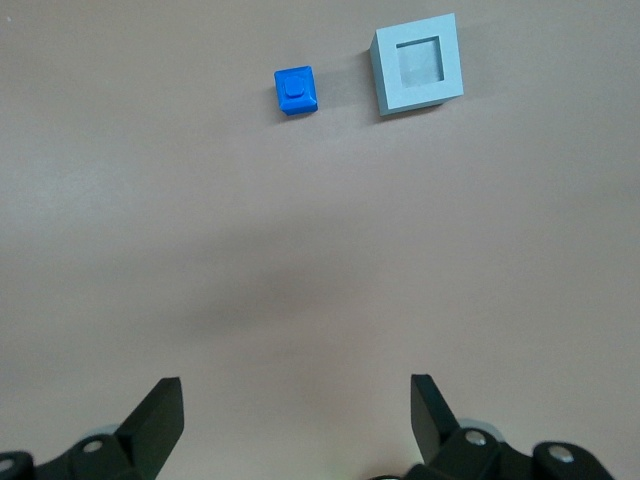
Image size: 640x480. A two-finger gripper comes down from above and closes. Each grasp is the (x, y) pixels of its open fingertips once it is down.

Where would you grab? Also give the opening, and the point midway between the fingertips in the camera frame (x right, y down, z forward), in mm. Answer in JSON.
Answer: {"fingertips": [[270, 96], [323, 88]], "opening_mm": 68, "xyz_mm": [-35, -188, 488]}

